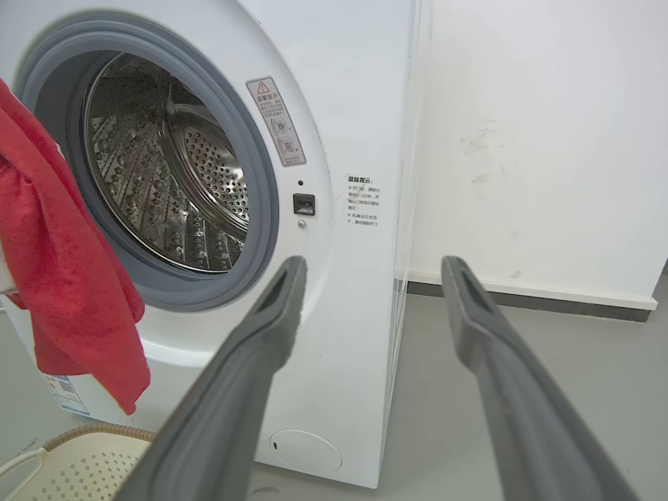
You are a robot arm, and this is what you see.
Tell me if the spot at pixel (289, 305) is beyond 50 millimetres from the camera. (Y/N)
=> Y.
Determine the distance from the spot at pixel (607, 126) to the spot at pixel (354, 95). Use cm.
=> ~76.0 centimetres
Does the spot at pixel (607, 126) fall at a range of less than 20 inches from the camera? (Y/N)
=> N.
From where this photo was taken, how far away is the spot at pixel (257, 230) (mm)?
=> 384 millimetres from the camera.
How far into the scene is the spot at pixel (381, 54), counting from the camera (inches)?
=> 10.3 inches or so.
